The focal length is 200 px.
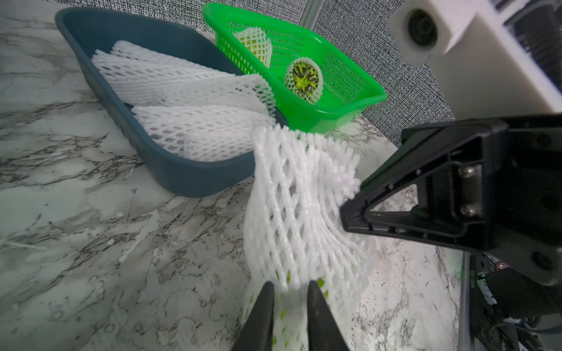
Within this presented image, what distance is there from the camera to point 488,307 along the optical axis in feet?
0.97

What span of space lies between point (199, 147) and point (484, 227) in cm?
20.1

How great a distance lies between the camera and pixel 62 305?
0.411 feet

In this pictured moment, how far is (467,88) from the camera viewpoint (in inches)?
4.24

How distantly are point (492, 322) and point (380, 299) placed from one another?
7.72 inches

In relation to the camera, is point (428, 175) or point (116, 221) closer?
point (428, 175)

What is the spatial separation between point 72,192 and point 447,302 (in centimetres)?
45.2

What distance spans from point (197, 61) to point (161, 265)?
279 mm

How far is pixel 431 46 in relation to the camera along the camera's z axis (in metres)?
0.10

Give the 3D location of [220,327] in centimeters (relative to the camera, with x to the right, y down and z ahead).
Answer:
(-5.3, 10.9, 15.4)

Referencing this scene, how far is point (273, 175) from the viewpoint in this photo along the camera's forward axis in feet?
0.30

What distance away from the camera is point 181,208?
0.638 feet

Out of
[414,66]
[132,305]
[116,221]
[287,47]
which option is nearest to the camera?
[132,305]

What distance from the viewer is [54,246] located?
0.14 m

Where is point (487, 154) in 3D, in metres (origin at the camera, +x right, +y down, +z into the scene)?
(0.091, -0.011, 0.090)

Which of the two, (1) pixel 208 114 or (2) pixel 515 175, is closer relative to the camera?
(2) pixel 515 175

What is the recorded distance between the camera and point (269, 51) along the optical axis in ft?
1.12

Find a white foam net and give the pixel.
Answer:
(300,210)
